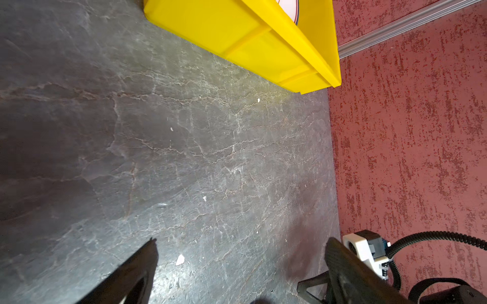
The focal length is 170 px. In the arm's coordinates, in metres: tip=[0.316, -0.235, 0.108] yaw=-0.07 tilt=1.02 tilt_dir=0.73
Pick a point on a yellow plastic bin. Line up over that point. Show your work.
Yellow plastic bin: at (246, 31)
Going straight down, the gripper lands at: (162, 223)
Error right in the picture ≈ 0.043 m
Error up in the picture ≈ 0.182 m
Picture right, in the arm's axes = (cos(yaw), sin(yaw)) = (cos(-0.07), sin(-0.07)) = (0.998, -0.070)
Picture up, in the arm's axes = (-sin(yaw), cos(yaw)) = (0.070, 0.998)
Move = error right · picture right + error up · picture up = 0.043 · (0.998, -0.070) + 0.182 · (0.070, 0.998) = (0.056, 0.179) m
Goal = tip + move = (0.316, -0.235) + (0.056, 0.179) = (0.372, -0.056) m
Distance to move = √(0.056² + 0.179²) = 0.188 m
Lined up already (within 0.02 m)? 0.188 ≥ 0.02, so no
